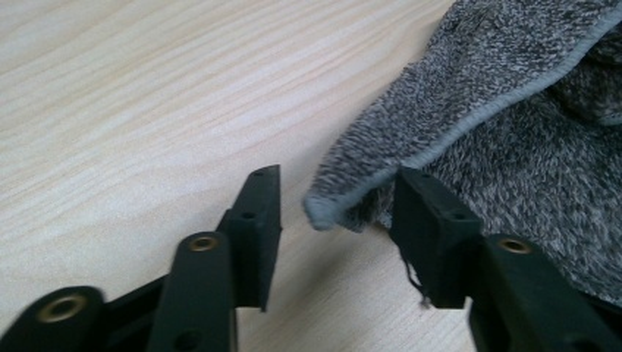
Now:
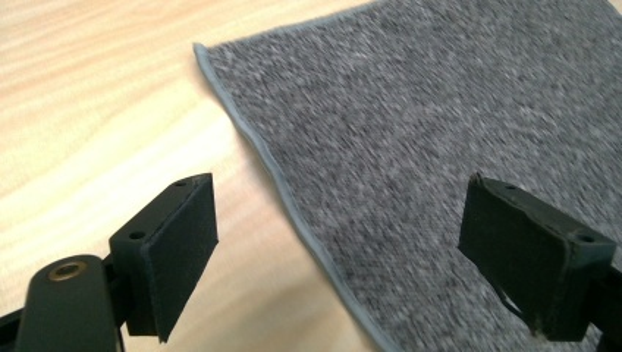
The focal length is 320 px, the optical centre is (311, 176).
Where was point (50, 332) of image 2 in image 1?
on the gripper
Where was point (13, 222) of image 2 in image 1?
out of view
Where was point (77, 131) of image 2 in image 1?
out of view
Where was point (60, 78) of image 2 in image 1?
out of view
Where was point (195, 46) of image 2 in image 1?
out of view
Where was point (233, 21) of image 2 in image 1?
out of view
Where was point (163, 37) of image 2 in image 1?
out of view
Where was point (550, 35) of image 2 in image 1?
out of view
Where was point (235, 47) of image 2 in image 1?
out of view
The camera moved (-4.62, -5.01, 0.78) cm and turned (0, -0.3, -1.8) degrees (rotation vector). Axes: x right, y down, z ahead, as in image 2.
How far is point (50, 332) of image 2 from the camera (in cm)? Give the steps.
Same point in image 1: it moves with the camera, so can't triangulate
Depth by eye ≈ 4.6 cm
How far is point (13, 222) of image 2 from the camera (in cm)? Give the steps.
Same point in image 1: out of view, so can't triangulate
Depth by eye ≈ 12.5 cm
